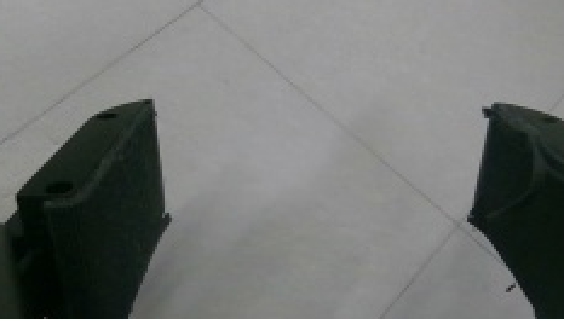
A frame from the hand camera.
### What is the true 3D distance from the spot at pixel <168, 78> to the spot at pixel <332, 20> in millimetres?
50

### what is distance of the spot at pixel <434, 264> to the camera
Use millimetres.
124

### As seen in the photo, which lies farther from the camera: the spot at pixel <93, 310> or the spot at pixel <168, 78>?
spot at pixel <168, 78>

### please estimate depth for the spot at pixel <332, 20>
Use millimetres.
153

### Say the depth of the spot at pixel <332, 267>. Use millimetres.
121

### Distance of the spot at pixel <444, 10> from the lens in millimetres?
159

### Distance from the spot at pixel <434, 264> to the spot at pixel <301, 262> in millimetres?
32

